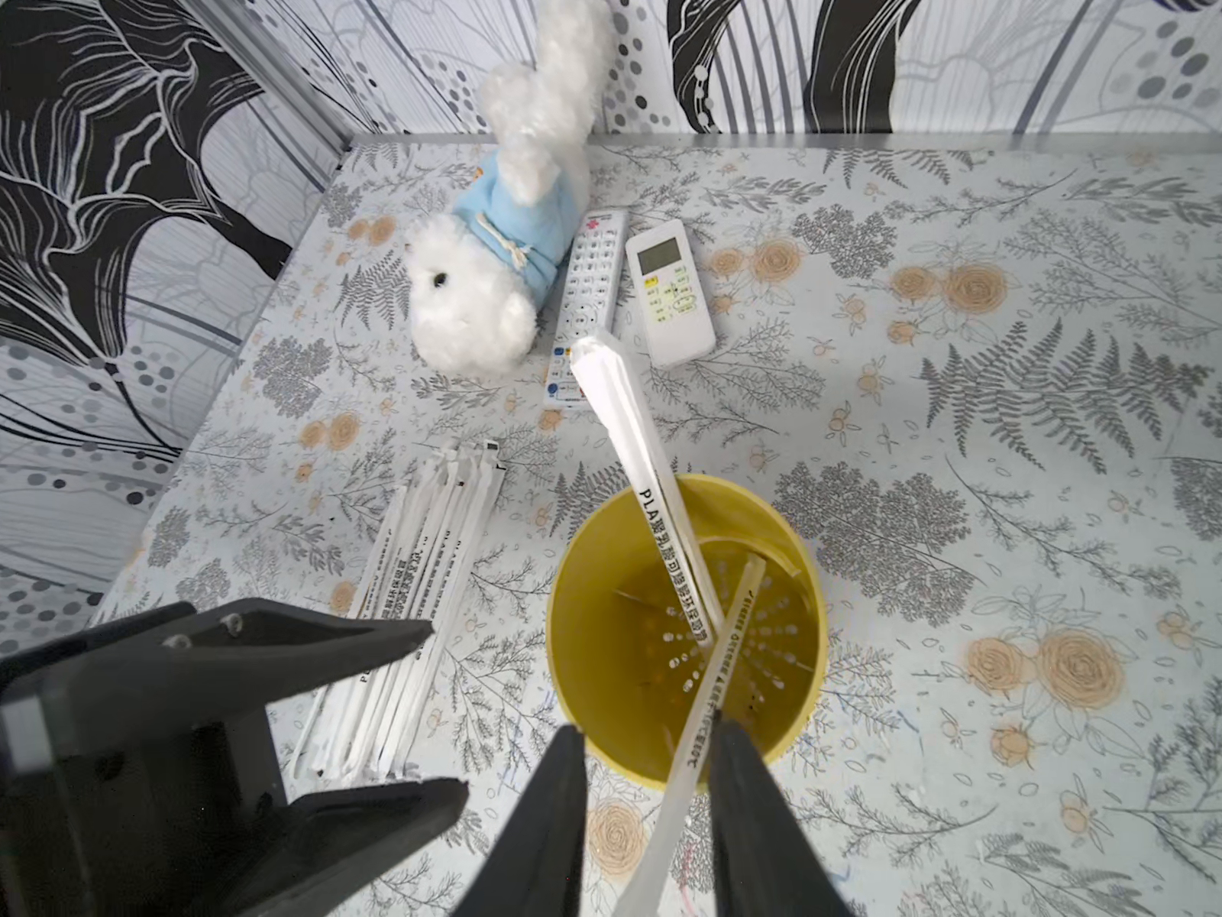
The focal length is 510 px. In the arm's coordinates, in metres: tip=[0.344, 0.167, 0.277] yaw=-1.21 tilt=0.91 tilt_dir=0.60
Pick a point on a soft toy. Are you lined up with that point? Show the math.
Soft toy: at (484, 256)
Going straight down, the gripper lands at: (771, 716)
Offset right in the image ≈ -0.186 m
Offset up in the image ≈ 0.304 m
Image right, in the arm's axes = (cos(yaw), sin(yaw)) = (cos(-1.21), sin(-1.21)) = (0.353, -0.936)
Image up, in the arm's axes = (-sin(yaw), cos(yaw)) = (0.936, 0.353)
Move = offset right × image right + offset up × image up = -0.186 × (0.353, -0.936) + 0.304 × (0.936, 0.353) = (0.219, 0.281) m
Goal = tip + move = (0.344, 0.167) + (0.219, 0.281) = (0.563, 0.448) m
Distance to move = √(0.219² + 0.281²) = 0.356 m
Lined up (within 0.02 m)? 0.356 ≥ 0.02, so no
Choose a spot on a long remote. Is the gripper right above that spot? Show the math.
Long remote: at (596, 253)
Going straight down, the gripper lands at: (771, 716)
Offset right in the image ≈ -0.118 m
Offset up in the image ≈ 0.346 m
Image right, in the arm's axes = (cos(yaw), sin(yaw)) = (cos(-1.21), sin(-1.21)) = (0.353, -0.936)
Image up, in the arm's axes = (-sin(yaw), cos(yaw)) = (0.936, 0.353)
Move = offset right × image right + offset up × image up = -0.118 × (0.353, -0.936) + 0.346 × (0.936, 0.353) = (0.282, 0.233) m
Goal = tip + move = (0.344, 0.167) + (0.282, 0.233) = (0.626, 0.400) m
Distance to move = √(0.282² + 0.233²) = 0.366 m
Lined up (within 0.02 m)? 0.366 ≥ 0.02, so no
